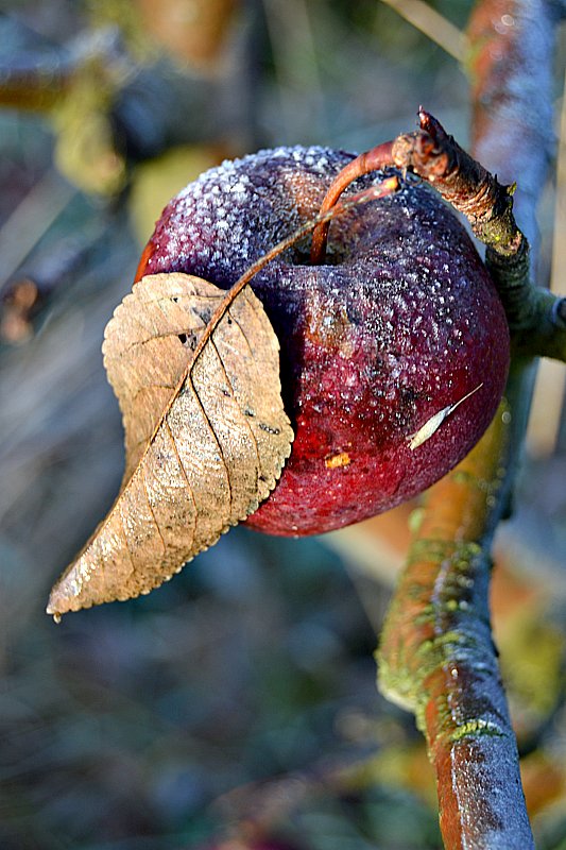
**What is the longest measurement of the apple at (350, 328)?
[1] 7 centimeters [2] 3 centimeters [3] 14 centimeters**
1

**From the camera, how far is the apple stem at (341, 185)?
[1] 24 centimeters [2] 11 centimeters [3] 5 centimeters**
1

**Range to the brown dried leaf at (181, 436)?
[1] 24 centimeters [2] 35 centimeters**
1

